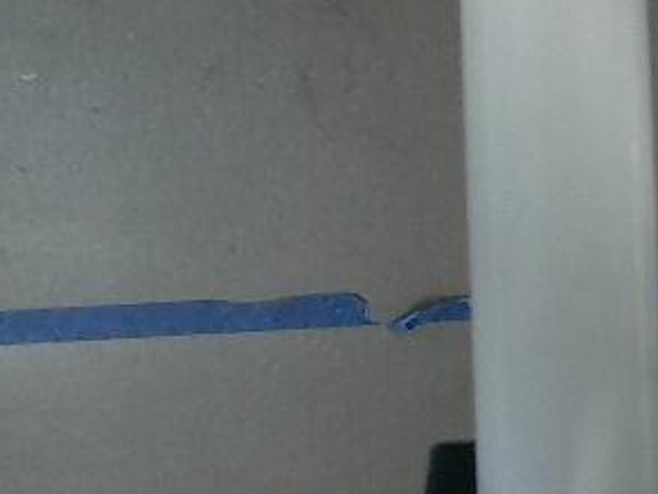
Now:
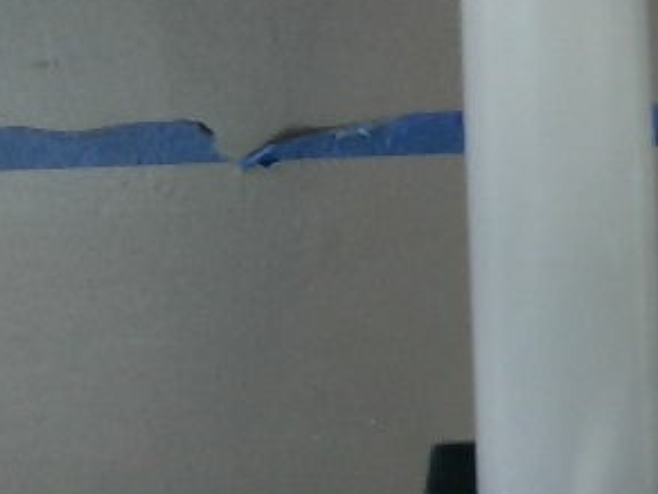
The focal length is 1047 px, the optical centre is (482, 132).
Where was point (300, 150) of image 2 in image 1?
[438, 314]
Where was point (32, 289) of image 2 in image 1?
[211, 431]
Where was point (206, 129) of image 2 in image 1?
[361, 299]
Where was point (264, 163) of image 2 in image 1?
[409, 326]
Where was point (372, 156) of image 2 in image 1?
hidden
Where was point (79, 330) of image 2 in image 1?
[248, 464]
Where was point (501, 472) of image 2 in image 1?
moved
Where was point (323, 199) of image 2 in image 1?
[455, 354]
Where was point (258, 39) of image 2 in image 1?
[407, 228]
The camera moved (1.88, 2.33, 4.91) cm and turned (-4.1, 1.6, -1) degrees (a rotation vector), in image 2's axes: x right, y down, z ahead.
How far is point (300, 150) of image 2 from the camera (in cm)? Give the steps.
Match in image 1: (438, 314)
Lens distortion: small
Corrected for the turn = (438, 314) rotated by (4.1, -1.6, 1) degrees = (407, 237)
Shift in x = 407 - 300 = 107 px
Pixels from centre = 407 - 482 = -75 px
Depth = (focal length * move right - pixels from centre * move ahead) / shift = (1047 * 1.88 - (-75) * 4.91) / 107 = (1968.36 - (-368.25)) / 107 = 2336.61 / 107 = 21.8 cm
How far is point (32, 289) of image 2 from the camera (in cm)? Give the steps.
Match in image 1: (211, 431)
Lens distortion: small
Corrected for the turn = (211, 431) rotated by (4.1, -1.6, 1) degrees = (180, 348)
Shift in x = 180 - 32 = 148 px
Pixels from centre = 180 - 482 = -302 px
Depth = (focal length * move right - pixels from centre * move ahead) / shift = (1047 * 1.88 - (-302) * 4.91) / 148 = (1968.36 - (-1482.82)) / 148 = 3451.18 / 148 = 23.3 cm
